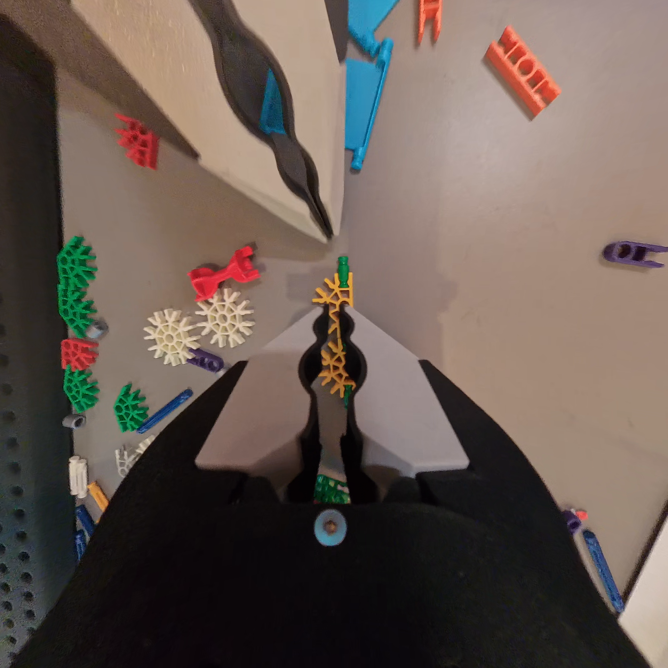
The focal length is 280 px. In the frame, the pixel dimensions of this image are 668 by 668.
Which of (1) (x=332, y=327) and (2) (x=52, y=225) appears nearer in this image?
(1) (x=332, y=327)

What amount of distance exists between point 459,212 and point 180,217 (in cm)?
16.2

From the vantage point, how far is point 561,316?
0.491 ft

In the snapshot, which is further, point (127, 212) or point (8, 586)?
point (8, 586)

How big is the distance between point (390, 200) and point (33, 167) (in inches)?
8.43

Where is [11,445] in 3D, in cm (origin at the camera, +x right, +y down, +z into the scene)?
(-23.9, 8.3, 20.7)

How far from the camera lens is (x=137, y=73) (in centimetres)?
8.0

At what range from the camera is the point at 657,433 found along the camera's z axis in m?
0.154

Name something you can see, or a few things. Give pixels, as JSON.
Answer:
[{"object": "spiky yellow plastic connector strip", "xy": [334, 347]}]

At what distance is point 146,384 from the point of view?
20.2 centimetres

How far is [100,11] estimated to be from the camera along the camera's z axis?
7.1 centimetres

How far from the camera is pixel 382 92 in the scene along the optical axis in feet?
0.465

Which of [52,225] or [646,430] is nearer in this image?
[646,430]

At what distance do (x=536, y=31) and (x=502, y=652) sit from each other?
212 mm

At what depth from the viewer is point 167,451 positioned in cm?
6.6

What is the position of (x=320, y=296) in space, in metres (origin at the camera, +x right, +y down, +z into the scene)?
(-0.008, -0.023, 0.169)

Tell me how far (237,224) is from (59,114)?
0.422 ft

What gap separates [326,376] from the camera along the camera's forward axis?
0.174 m
